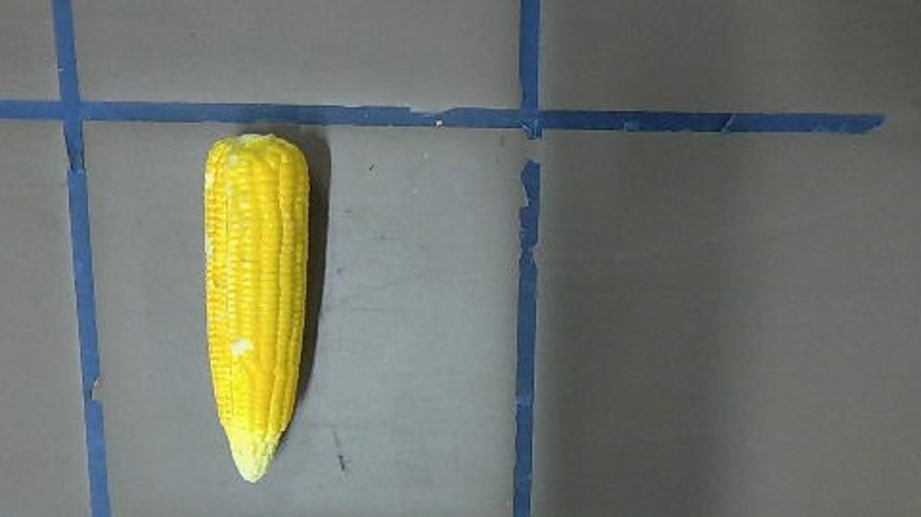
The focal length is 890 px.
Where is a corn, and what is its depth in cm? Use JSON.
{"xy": [257, 179], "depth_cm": 42.3}
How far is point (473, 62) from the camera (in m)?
0.45
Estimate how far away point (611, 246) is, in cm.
47.4
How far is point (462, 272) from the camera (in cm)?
47.7
